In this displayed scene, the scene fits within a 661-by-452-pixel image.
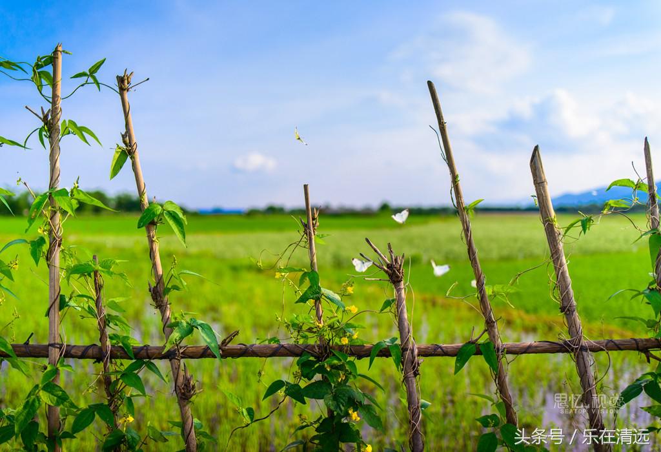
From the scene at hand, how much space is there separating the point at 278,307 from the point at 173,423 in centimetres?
448

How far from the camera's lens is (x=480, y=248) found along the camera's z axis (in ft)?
42.7

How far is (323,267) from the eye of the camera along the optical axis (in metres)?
10.4

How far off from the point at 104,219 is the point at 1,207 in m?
31.8

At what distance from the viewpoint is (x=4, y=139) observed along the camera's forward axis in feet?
6.48

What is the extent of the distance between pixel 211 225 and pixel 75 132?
25.4 metres

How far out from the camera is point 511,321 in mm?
5734

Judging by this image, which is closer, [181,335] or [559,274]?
[181,335]

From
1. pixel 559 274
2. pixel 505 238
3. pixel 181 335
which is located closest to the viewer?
pixel 181 335

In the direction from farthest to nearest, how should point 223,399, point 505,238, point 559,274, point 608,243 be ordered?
1. point 505,238
2. point 608,243
3. point 223,399
4. point 559,274

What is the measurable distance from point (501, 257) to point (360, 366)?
25.1ft

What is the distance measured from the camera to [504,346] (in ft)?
6.98

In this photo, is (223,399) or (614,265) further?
(614,265)

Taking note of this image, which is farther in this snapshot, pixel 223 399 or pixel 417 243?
pixel 417 243

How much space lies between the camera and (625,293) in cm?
666

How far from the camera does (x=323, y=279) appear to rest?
8.73 m

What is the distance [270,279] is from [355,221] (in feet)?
59.9

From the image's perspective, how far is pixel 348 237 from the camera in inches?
666

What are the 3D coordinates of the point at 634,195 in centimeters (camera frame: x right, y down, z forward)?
(134, -14, 221)

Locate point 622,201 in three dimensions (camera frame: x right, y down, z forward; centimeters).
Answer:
(125, -11, 214)

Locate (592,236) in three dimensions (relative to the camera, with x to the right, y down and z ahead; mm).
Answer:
(7883, 301, 15023)

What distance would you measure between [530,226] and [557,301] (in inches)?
829

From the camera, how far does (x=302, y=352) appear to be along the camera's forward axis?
2.08 m
